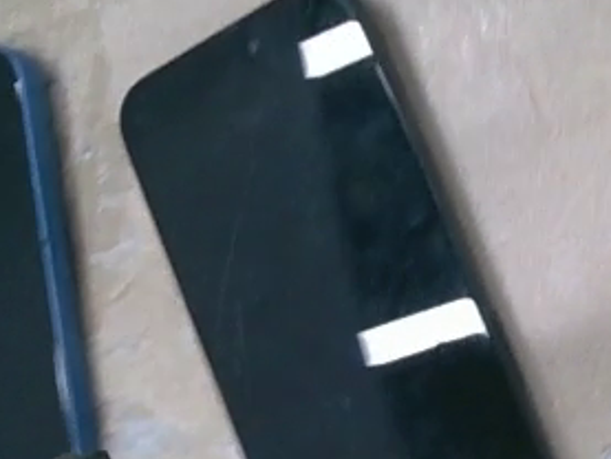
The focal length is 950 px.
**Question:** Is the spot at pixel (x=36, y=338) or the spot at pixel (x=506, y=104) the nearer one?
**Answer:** spot at pixel (x=506, y=104)

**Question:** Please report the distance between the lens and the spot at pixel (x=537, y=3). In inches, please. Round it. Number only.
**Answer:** 8

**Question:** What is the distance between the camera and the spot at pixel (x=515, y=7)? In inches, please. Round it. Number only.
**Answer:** 8

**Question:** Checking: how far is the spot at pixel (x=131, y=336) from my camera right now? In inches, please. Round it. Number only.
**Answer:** 10

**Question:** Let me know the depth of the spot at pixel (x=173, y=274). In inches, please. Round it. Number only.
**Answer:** 10

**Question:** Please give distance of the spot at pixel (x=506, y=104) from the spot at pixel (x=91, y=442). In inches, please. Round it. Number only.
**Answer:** 5

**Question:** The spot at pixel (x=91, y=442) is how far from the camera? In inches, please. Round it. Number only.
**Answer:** 10

